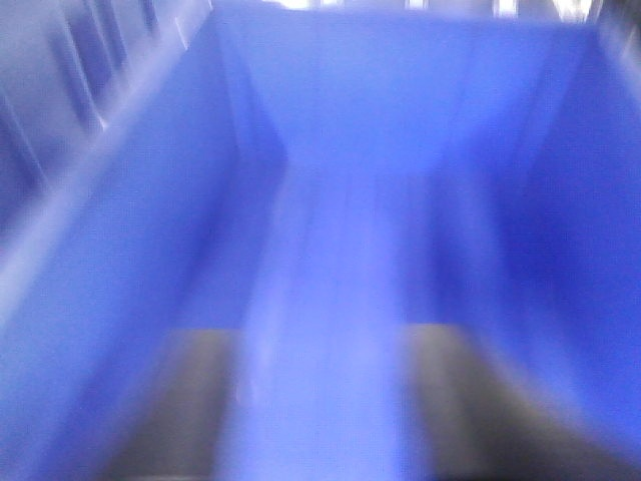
Q1. I want the one farther from the camera, the spot at x=156, y=143 or the spot at x=222, y=384.
A1. The spot at x=156, y=143.

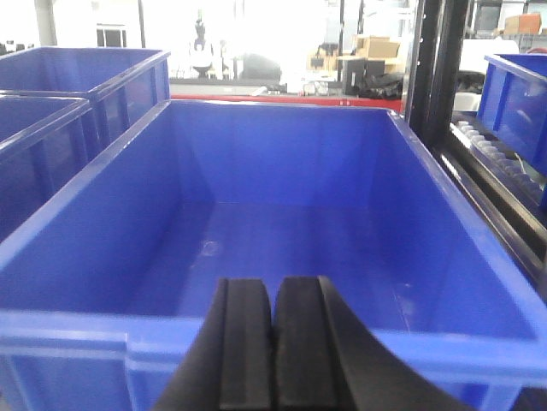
Q2. I want the one farther from the camera, the spot at x=254, y=390 or the spot at x=102, y=184.
A2. The spot at x=102, y=184.

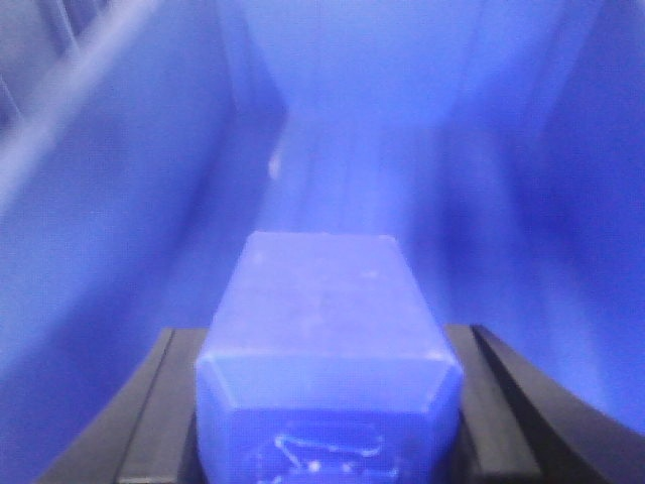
Q3. I want the one farther from the camera, the spot at x=523, y=53 or the spot at x=433, y=305.
A3. The spot at x=523, y=53.

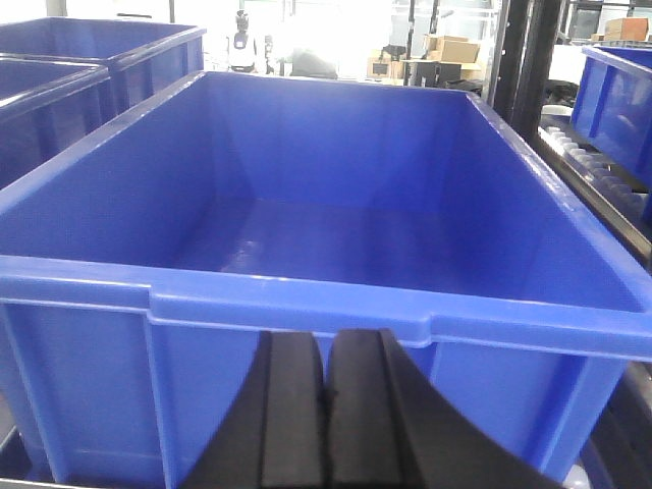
Q4. I want the one farther from the camera, the spot at x=551, y=223 or the spot at x=629, y=294.
A4. The spot at x=551, y=223.

